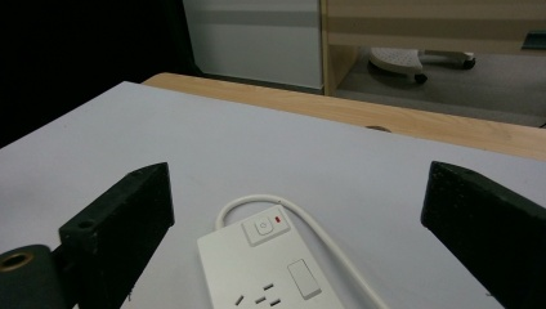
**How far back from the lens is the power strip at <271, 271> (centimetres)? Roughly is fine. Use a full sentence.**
The camera sees the power strip at <271, 271> at a depth of 22 cm.

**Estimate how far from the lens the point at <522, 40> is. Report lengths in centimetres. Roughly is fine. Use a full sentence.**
As far as I can tell, the point at <522, 40> is 110 cm from the camera.

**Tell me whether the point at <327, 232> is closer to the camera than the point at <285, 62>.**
Yes

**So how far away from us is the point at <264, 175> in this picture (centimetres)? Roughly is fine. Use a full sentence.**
From the viewpoint of this photo, the point at <264, 175> is 34 cm away.

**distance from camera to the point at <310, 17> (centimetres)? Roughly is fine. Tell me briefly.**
The point at <310, 17> is at a depth of 137 cm.

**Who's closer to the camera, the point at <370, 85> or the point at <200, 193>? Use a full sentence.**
The point at <370, 85> and the point at <200, 193> differ in depth, and the closer of them is the point at <200, 193>.

